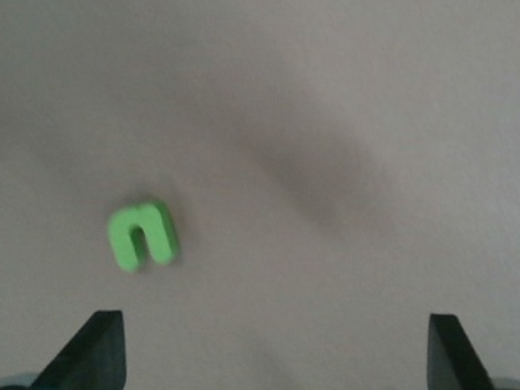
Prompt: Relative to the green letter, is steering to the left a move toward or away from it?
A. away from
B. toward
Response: B

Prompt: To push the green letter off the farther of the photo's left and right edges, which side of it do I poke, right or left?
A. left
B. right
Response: A

